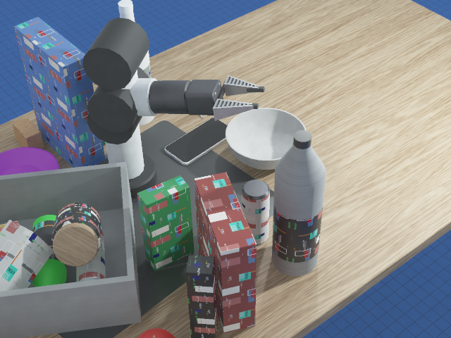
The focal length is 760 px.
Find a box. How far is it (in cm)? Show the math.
Location: (166, 222)
Edge pixels: (142, 226), (191, 219)
Apparent span = sqrt((191 - 142)^2 + (226 - 219)^2) = 49 px
Physical span ≈ 9.2 cm
Depth = focal length * physical span / apparent span = 760 * 9.2 / 49 = 142.7 cm
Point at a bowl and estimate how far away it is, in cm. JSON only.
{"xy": [262, 136], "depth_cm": 172.3}
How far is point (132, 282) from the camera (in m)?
1.293
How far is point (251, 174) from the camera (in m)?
1.649
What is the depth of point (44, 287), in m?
1.282
